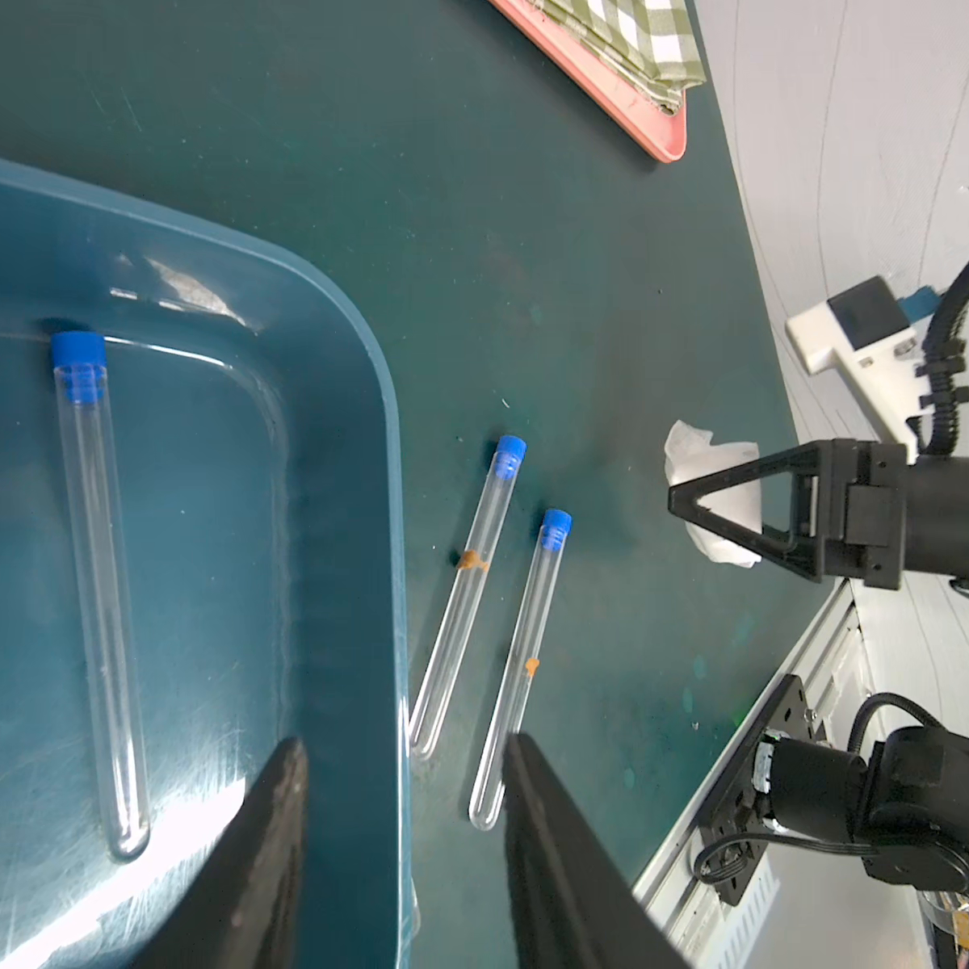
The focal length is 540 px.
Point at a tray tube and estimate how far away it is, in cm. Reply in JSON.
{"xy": [101, 586], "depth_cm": 18.1}
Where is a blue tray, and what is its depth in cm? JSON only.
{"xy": [389, 502], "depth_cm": 17.7}
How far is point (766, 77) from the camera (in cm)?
55.4
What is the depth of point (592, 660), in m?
0.333
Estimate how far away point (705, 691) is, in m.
0.408
